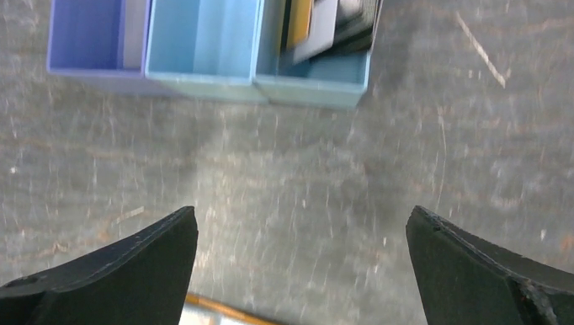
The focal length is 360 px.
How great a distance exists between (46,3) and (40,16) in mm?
13

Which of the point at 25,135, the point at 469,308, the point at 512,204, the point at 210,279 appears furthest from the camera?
the point at 25,135

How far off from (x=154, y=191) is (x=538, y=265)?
0.296m

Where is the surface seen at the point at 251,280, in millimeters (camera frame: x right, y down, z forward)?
(-30, 100, 305)

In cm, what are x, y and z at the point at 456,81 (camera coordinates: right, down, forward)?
(13.7, -6.6, 28.9)

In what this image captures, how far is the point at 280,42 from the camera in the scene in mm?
293

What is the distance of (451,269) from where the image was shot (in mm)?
101

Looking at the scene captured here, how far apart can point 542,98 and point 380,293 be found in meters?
0.203

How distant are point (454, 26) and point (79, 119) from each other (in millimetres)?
334

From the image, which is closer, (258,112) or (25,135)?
(258,112)

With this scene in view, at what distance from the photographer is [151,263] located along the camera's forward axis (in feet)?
0.345

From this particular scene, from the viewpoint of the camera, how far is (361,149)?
29.7 cm

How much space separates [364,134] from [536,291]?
0.784 ft

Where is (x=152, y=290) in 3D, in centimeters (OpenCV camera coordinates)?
(-3.8, 3.7, 10.5)

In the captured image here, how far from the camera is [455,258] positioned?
0.320 feet

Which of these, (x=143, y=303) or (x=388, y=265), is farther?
(x=388, y=265)

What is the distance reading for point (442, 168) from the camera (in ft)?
0.941

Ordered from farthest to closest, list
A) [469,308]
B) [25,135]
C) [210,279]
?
[25,135], [210,279], [469,308]

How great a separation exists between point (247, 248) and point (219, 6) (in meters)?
0.208

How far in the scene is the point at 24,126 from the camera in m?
0.344

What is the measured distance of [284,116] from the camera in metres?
0.308

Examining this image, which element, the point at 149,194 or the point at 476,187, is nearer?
the point at 476,187

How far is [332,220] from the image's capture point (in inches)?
11.72
